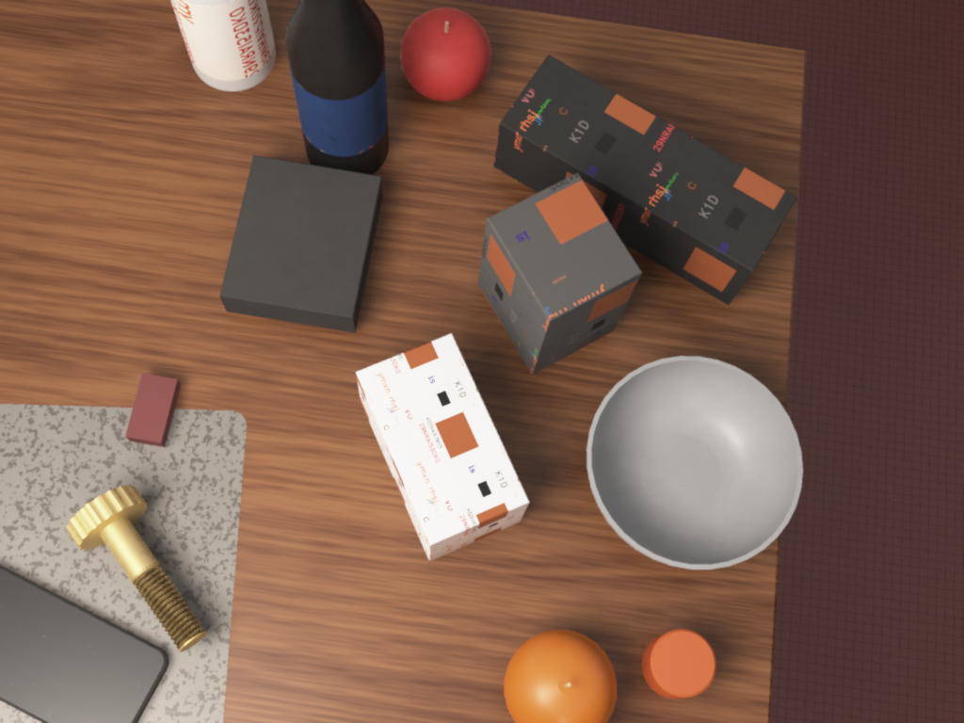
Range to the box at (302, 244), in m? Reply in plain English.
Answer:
The depth of the box at (302, 244) is 0.791 m.
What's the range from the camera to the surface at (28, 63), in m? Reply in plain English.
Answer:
Judging by eye, the surface at (28, 63) is 0.857 m from the camera.
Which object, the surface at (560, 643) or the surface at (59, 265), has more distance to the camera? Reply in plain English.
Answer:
Depth comparison of the surface at (560, 643) and the surface at (59, 265): the farther is the surface at (59, 265).
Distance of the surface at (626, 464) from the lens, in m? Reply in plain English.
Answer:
The scene depth at the surface at (626, 464) is 0.786 m.
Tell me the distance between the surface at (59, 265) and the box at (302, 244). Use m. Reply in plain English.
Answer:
The straight-line distance between the surface at (59, 265) and the box at (302, 244) is 0.172 m.
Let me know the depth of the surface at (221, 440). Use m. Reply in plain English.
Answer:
In this image, the depth of the surface at (221, 440) is roughly 0.781 m.
